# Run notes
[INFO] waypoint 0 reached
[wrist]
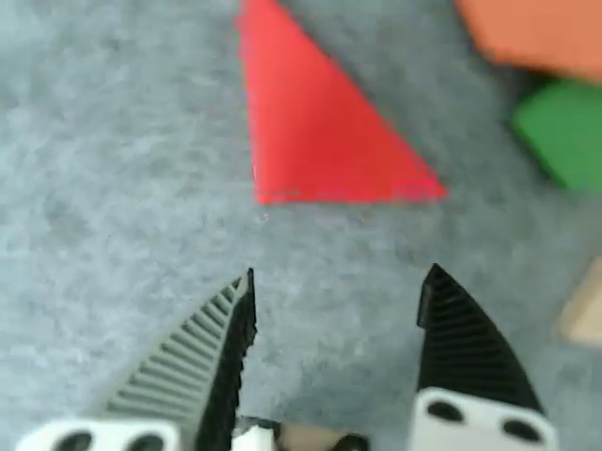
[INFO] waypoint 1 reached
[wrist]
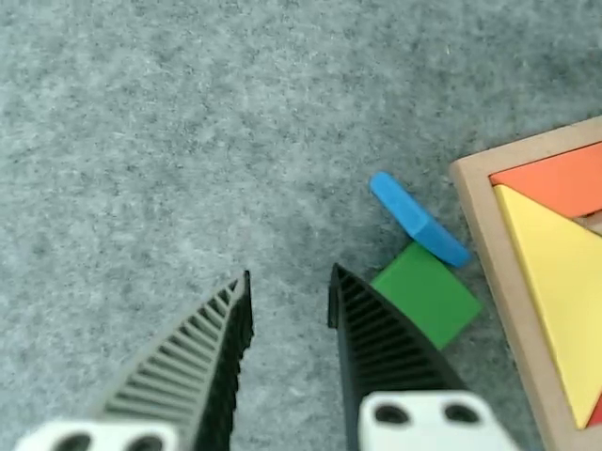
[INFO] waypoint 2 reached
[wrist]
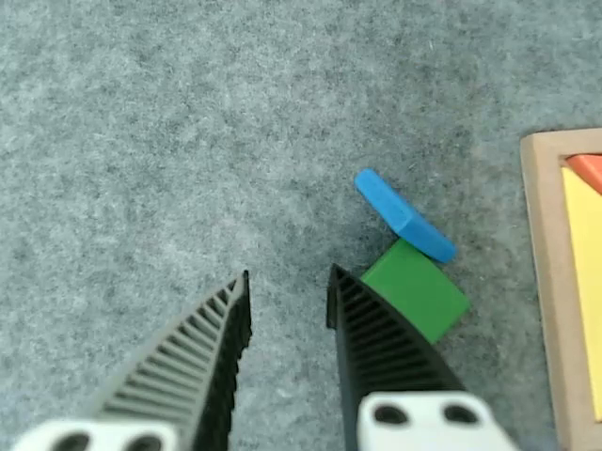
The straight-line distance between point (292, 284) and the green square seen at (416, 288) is 4.7 cm.
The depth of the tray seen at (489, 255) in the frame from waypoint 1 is 16.3 cm.
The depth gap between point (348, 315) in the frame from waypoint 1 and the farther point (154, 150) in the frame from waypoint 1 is 6.3 cm.
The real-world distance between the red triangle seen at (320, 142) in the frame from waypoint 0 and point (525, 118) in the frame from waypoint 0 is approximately 7.0 cm.
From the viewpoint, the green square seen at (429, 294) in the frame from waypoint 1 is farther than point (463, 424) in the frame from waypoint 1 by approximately 8.4 cm.
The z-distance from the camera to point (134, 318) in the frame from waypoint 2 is 16.5 cm.
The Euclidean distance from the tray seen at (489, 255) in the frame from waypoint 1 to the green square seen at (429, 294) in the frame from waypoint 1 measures 2.9 cm.
